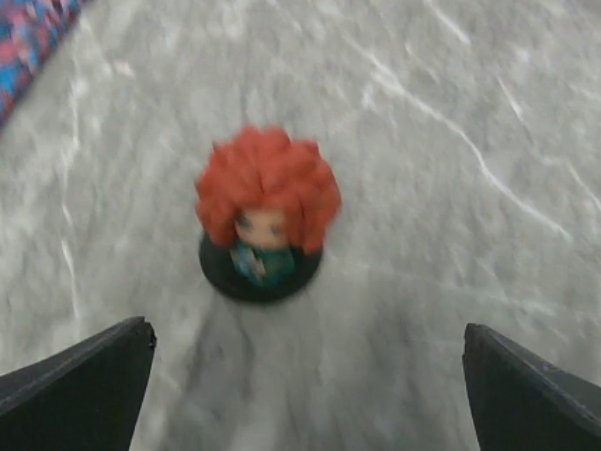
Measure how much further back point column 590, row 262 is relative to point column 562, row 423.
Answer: It's 13.0 cm farther away.
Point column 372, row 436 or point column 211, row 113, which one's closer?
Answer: It looks like point column 372, row 436 is nearer.
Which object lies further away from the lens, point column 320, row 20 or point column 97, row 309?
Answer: That would be point column 320, row 20.
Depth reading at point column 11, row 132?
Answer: I'd estimate 23.3 cm.
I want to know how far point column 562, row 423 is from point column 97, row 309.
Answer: Roughly 16.5 cm in a straight line.
